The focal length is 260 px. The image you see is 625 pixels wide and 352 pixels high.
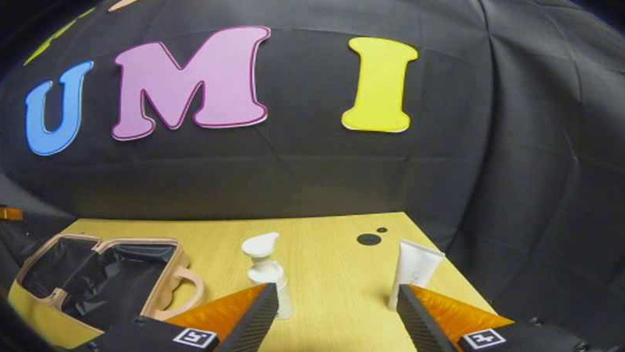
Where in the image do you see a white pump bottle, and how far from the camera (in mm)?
(265, 272), 270 mm

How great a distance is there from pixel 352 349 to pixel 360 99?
536 millimetres

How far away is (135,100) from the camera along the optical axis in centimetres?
42.4

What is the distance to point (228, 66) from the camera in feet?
1.46

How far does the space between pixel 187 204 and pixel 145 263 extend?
208 millimetres

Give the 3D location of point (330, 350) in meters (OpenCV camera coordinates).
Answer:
(0.019, 0.268, 0.257)

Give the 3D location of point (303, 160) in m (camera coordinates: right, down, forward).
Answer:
(-0.020, -0.040, 0.566)

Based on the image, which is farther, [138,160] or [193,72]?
[138,160]

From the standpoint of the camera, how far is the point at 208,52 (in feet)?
1.40

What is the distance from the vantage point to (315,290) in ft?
1.27

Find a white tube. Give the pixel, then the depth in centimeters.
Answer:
[415,267], 27.3 centimeters

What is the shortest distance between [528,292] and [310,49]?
3.307ft

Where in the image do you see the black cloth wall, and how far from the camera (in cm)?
(535, 146), 48.6 cm

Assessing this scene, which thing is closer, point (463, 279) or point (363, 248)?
point (463, 279)

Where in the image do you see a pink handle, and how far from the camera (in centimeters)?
(187, 289), 36.3 centimeters

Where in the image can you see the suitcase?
(103, 283)

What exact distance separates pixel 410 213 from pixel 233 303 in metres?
0.67

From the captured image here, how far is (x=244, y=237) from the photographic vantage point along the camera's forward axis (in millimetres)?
560

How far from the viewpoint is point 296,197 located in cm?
60.9

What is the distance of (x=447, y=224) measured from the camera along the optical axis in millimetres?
732

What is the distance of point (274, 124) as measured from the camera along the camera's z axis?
20.33 inches
